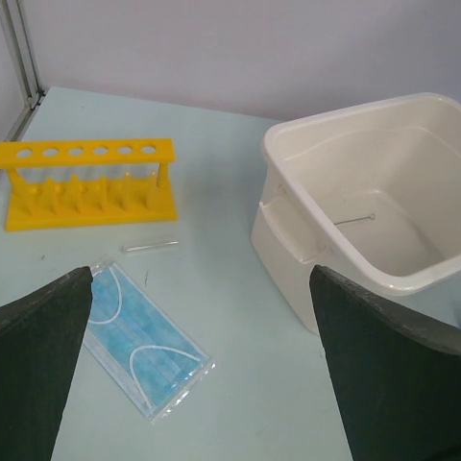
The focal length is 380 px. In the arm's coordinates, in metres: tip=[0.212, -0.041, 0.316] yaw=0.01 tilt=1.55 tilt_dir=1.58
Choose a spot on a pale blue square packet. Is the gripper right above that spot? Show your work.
Pale blue square packet: at (154, 360)
Going straight down, the gripper lands at: (167, 431)
Offset right in the picture ≈ -0.019 m
Offset up in the picture ≈ 0.073 m
Picture right, in the arm's axes = (cos(yaw), sin(yaw)) = (cos(0.01), sin(0.01)) = (1.000, 0.010)
Picture up, in the arm's axes = (-sin(yaw), cos(yaw)) = (-0.010, 1.000)
Move = offset right * picture right + offset up * picture up = -0.019 * (1.000, 0.010) + 0.073 * (-0.010, 1.000) = (-0.020, 0.073) m
Target = tip + move = (0.212, -0.041) + (-0.020, 0.073) = (0.192, 0.032) m
Length of the move = sqrt((-0.020)^2 + 0.073^2) = 0.076 m
Lined up (within 0.02 m)? 0.076 >= 0.02, so no
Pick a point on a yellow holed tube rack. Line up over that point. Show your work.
Yellow holed tube rack: at (74, 202)
Going straight down, the gripper lands at: (167, 431)
Offset right in the picture ≈ -0.151 m
Offset up in the picture ≈ 0.289 m
Picture right, in the arm's axes = (cos(yaw), sin(yaw)) = (cos(0.01), sin(0.01)) = (1.000, 0.010)
Picture up, in the arm's axes = (-sin(yaw), cos(yaw)) = (-0.010, 1.000)
Move = offset right * picture right + offset up * picture up = -0.151 * (1.000, 0.010) + 0.289 * (-0.010, 1.000) = (-0.154, 0.287) m
Target = tip + move = (0.212, -0.041) + (-0.154, 0.287) = (0.058, 0.246) m
Length of the move = sqrt((-0.154)^2 + 0.287^2) = 0.326 m
Lined up before moving (within 0.02 m)? 0.326 >= 0.02, so no
